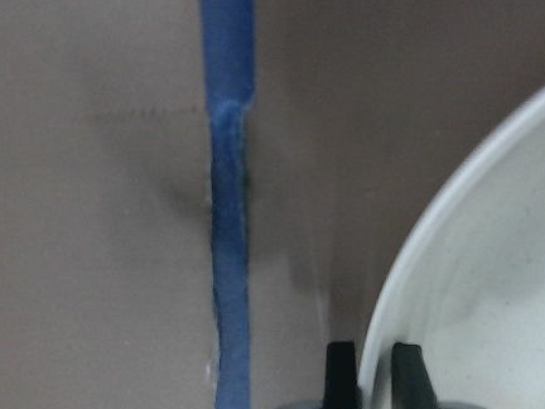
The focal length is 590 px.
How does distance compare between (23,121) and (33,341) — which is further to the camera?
(33,341)

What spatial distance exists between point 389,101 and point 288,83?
22 mm

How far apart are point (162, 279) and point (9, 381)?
53 millimetres

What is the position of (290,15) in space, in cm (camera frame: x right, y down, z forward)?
(0.4, -3.6, 11.5)

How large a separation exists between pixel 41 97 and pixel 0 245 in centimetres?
3.8

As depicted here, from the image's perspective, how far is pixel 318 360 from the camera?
16.2cm

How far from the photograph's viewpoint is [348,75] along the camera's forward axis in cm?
12.1

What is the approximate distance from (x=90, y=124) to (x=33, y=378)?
0.250 feet

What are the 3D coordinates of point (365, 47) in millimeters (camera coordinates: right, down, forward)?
(19, -31, 118)

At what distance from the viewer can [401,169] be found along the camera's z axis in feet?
0.435

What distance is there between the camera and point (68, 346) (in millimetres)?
155

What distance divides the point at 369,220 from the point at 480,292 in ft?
0.125

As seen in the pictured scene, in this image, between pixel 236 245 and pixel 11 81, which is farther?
pixel 236 245

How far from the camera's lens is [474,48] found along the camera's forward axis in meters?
0.119

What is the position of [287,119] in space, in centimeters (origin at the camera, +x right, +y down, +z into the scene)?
(0.3, -1.8, 12.6)

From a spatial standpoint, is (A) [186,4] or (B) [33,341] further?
(B) [33,341]

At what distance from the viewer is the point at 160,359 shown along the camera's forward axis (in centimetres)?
15.9

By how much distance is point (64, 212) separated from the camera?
0.135 metres

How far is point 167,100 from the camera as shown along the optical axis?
123mm

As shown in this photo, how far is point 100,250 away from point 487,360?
10.7 cm

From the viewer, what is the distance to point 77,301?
0.148 metres
